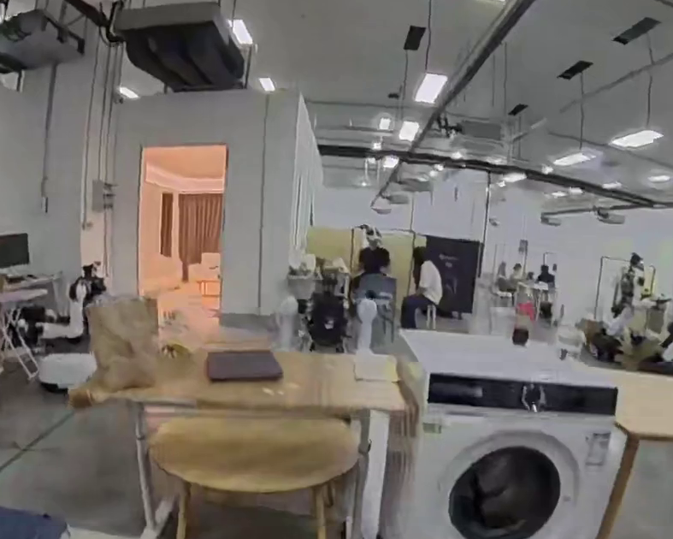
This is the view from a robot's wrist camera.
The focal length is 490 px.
What's the depth of the point at (x=41, y=249) in this frame?
Looks like 5.17 metres.
Report the depth value at the point at (x=408, y=477).
The point at (x=408, y=477) sits about 1.25 metres away.
Given 3.8 metres, is the point at (x=104, y=199) nearer the camera than that? (Y/N)
N
Let me check the distance from the point at (x=150, y=383) to the point at (x=260, y=69).
Estimated: 7.93 metres.
In the actual world, the point at (x=408, y=477) is how far from the point at (x=414, y=406)?
The distance is about 0.21 metres.
Does the point at (x=150, y=383) sit beyond the 2.5 metres mark from the camera? (Y/N)
N
The point at (x=260, y=69) or the point at (x=50, y=67): which one is farther away from the camera?
The point at (x=260, y=69) is further away.
